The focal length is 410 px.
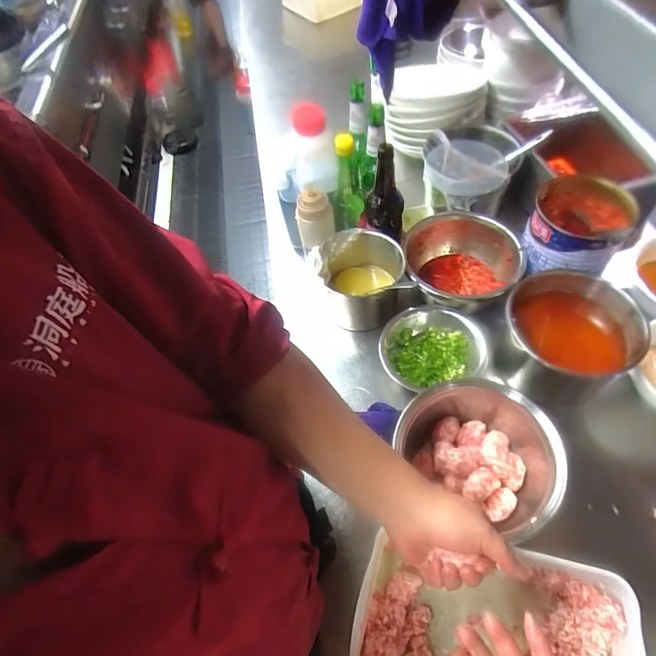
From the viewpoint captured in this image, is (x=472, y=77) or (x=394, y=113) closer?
(x=394, y=113)

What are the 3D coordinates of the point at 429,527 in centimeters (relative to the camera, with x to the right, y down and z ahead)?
(9.6, 18.7, 35.7)

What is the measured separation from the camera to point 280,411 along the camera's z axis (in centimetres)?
36.0

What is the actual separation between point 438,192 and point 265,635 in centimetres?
79.1

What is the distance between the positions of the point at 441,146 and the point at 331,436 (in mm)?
706

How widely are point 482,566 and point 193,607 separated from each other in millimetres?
257

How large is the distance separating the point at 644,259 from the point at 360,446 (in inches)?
25.84

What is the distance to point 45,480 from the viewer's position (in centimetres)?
18.7

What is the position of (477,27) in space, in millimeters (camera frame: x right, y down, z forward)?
(397, -775, 1094)

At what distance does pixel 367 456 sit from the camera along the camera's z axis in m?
0.371

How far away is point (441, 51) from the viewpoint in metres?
1.052

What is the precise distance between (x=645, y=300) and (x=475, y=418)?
0.327m

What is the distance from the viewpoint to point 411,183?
0.995 meters

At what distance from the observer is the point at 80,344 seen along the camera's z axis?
21.7 centimetres

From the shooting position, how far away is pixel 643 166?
83.6 cm

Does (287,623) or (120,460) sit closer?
(120,460)

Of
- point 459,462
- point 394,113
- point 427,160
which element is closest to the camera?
point 459,462

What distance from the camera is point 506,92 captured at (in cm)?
83.1

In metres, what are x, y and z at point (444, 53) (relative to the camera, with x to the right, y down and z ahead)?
(0.297, -0.676, 1.047)

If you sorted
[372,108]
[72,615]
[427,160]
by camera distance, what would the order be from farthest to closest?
[427,160] → [372,108] → [72,615]

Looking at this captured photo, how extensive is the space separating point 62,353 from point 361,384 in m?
0.518

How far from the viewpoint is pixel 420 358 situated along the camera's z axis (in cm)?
69.1

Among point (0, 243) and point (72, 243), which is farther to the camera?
point (72, 243)
